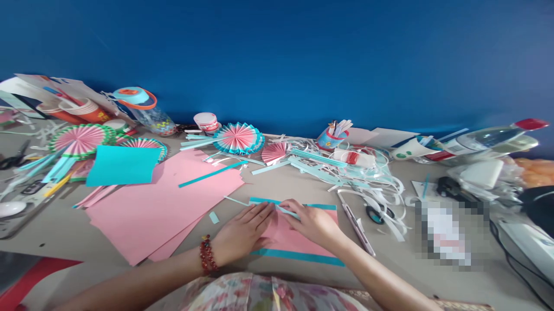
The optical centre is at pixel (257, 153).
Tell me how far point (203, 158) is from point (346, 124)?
1.457ft

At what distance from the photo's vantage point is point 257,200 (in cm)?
35.8

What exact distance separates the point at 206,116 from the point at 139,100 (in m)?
0.162

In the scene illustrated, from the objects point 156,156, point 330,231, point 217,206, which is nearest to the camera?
point 330,231

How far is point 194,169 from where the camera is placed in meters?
0.399

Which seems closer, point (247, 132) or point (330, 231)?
point (330, 231)

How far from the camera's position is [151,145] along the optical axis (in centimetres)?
42.9

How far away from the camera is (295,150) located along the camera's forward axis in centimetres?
44.7

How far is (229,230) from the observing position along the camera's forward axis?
284 mm

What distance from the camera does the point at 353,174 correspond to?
41.4 centimetres

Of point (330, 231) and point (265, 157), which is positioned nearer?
point (330, 231)

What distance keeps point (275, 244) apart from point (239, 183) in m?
0.197

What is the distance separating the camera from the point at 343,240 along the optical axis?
0.238 meters

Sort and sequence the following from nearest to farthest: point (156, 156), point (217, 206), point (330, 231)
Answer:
point (330, 231) < point (217, 206) < point (156, 156)

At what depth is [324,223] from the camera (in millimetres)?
254

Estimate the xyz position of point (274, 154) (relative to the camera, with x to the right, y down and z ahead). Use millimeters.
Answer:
(54, 3, 436)

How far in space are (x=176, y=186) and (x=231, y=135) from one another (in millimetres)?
241

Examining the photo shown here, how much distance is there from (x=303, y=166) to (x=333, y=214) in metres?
0.177

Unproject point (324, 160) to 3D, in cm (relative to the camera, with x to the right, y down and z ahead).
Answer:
(20.7, 2.7, 42.1)

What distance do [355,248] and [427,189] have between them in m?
0.395

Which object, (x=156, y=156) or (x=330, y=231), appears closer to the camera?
(x=330, y=231)

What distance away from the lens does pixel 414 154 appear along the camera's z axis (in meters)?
0.423

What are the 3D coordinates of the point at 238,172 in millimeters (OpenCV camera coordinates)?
(-59, 75, 401)
